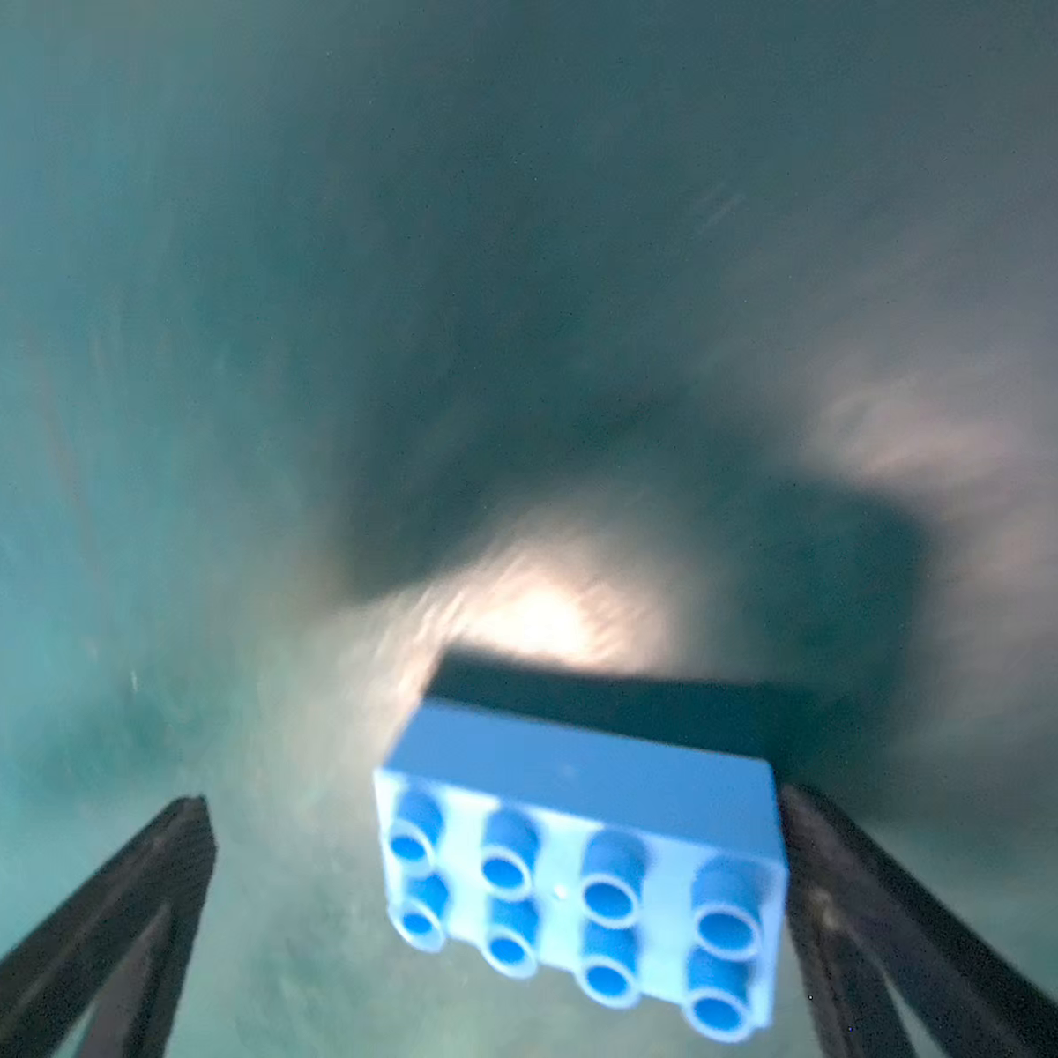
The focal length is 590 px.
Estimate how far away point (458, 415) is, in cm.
9.6
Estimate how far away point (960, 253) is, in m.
0.07
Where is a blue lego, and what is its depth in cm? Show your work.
Position in the image: (582, 850)
Opposite edges: (381, 832), (783, 909)
Apparent size = sqrt((783 - 381)**2 + (909 - 832)**2) = 409 px
Real size ~ 5.8 cm
Depth = focal length * real size / apparent size = 590 * 5.8 / 409 = 8.4 cm
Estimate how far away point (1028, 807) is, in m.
0.09
